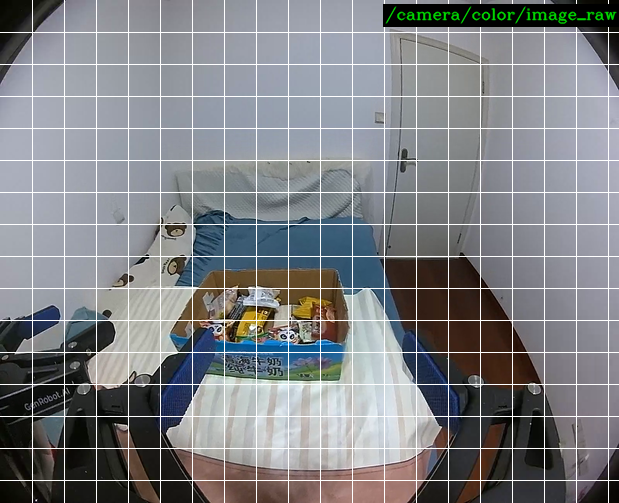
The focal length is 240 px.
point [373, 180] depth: 5.4 feet
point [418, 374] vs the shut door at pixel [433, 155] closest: Point [418, 374]
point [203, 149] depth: 5.0 feet
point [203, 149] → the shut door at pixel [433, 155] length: 5.7 feet
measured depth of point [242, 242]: 4.9 feet
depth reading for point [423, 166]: 5.1 feet
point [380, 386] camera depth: 1.3 feet
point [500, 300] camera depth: 4.6 feet
